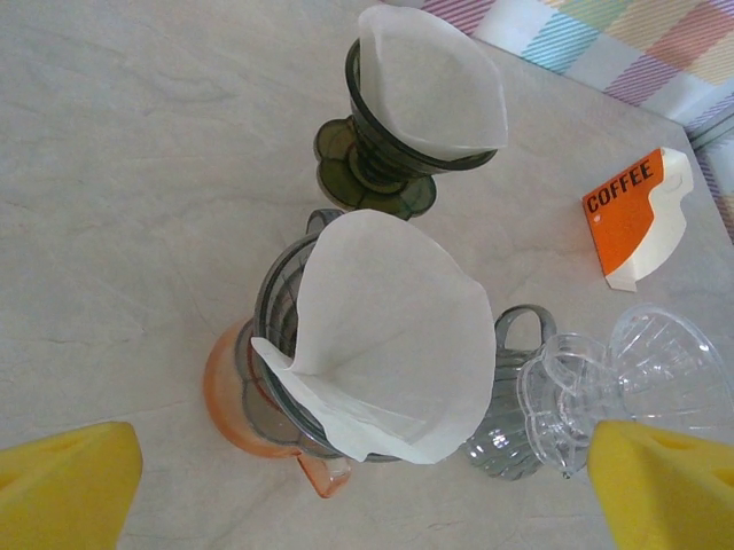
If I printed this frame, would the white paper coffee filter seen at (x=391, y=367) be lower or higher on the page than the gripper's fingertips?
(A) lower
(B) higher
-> B
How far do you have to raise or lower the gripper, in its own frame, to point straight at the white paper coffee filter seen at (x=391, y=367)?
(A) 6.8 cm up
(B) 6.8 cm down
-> B
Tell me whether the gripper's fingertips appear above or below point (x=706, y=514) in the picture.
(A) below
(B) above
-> B
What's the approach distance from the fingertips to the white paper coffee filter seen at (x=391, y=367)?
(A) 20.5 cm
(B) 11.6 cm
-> B
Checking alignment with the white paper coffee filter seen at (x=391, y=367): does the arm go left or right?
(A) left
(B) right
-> B
